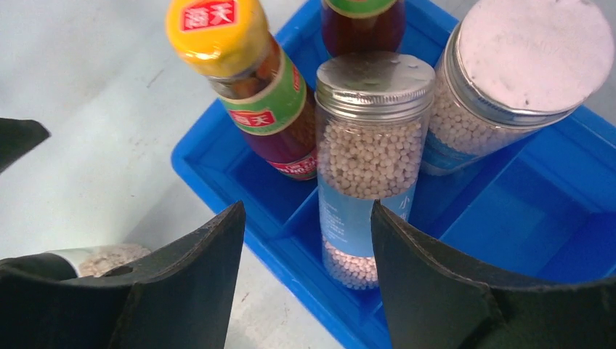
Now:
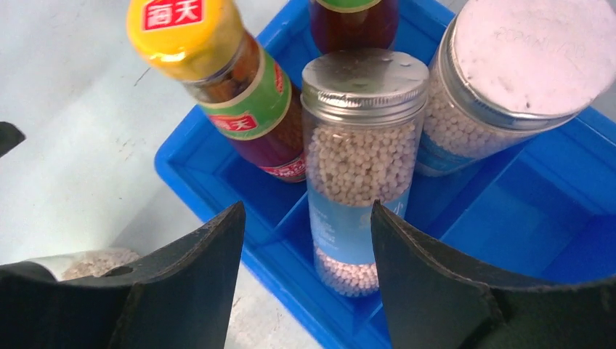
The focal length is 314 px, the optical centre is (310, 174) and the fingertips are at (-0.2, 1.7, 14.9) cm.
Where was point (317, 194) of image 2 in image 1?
[328, 188]
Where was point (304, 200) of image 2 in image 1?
[314, 195]
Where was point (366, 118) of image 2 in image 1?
[376, 115]
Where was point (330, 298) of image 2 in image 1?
[338, 292]
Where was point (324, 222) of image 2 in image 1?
[334, 216]
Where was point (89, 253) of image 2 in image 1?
[103, 248]
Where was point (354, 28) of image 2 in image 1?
[364, 32]
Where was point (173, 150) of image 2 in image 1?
[189, 147]
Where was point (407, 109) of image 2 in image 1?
[415, 107]
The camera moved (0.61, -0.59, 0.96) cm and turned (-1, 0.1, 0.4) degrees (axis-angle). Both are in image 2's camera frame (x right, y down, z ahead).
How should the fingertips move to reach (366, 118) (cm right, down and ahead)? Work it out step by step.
Match in image 1: (376, 115)
Lens distortion: small
Without the rotation = (376, 115) rotated by (1, -0.1, -0.4) degrees = (375, 109)
Shift in x = 375 - 366 = 9 px, too small to triangulate
Depth ≈ 13.3 cm
Right of the camera = (x - centre x) × depth / focal length = (366 - 310) × 13.3 / 314 = 2.4 cm
Down from the camera = (y - centre y) × depth / focal length = (118 - 174) × 13.3 / 314 = -2.4 cm
Offset = (right, down, depth) - fingertips = (2.4, -2.4, 13.3) - (-0.2, 1.7, 14.9) = (2.6, -4.1, -1.6) cm
Between the fingers? no
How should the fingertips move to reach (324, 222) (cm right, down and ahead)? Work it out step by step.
Match in image 1: (334, 216)
Lens distortion: small
Without the rotation = (334, 216) rotated by (1, -0.1, -0.4) degrees = (334, 210)
Shift in y = 210 - 222 = -12 px
Pixels from centre = 210 - 174 = 36 px
Depth = (focal length × move down - pixels from centre × move ahead) / shift = (314 × (-0.59) - 36 × 0.96) / (-12) = (-185.26 - 34.56) / (-12) = -219.82 / (-12) = 18.3 cm
Right of the camera = (x - centre x) × depth / focal length = (324 - 310) × 18.3 / 314 = 0.8 cm
Down from the camera = (y - centre y) × depth / focal length = (222 - 174) × 18.3 / 314 = 2.8 cm
Offset = (right, down, depth) - fingertips = (0.8, 2.8, 18.3) - (-0.2, 1.7, 14.9) = (1.0, 1.1, 3.4) cm
Between the fingers? no
